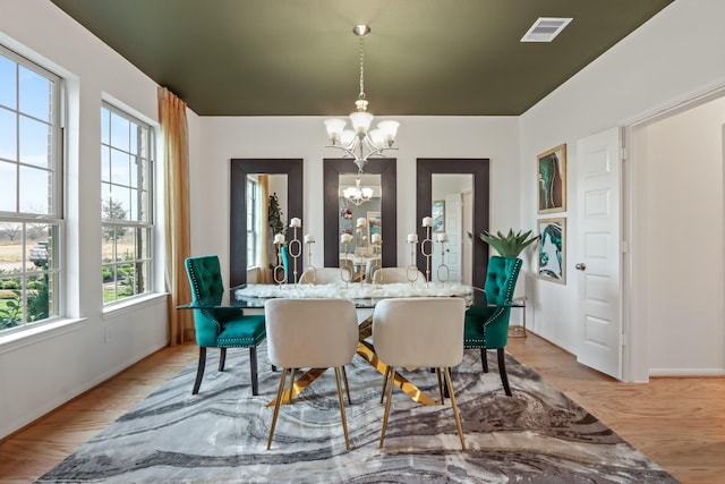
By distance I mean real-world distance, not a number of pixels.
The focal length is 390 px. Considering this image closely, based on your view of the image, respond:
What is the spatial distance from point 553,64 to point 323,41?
210cm

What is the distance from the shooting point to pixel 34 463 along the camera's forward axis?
2.04 meters

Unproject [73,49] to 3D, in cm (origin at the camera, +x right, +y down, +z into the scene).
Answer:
(-211, -140, 285)

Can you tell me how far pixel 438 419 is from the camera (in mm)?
2473

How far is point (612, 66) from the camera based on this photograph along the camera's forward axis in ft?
10.9

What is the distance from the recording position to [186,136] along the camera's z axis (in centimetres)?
450

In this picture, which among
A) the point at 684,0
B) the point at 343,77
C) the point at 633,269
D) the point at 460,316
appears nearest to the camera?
the point at 460,316

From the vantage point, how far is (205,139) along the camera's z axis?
16.6ft

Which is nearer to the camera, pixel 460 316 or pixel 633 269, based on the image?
pixel 460 316

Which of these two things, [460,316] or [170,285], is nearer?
[460,316]

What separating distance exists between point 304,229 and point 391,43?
260 centimetres

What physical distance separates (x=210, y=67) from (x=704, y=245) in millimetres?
4597

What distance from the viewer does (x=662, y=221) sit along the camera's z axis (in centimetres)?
330

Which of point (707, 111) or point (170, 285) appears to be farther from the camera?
point (170, 285)

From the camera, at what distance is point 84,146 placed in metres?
2.98

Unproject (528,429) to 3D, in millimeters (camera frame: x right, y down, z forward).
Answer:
(1003, 1130, 2371)

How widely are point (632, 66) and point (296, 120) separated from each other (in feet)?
11.7

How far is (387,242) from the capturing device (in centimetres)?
508

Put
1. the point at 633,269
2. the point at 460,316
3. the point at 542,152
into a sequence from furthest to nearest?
the point at 542,152 → the point at 633,269 → the point at 460,316

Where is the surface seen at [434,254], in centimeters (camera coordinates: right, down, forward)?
(95, 17, 520)

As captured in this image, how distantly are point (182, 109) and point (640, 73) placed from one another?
14.5 feet

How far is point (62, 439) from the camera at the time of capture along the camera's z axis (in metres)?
2.28

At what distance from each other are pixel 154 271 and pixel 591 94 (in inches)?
183
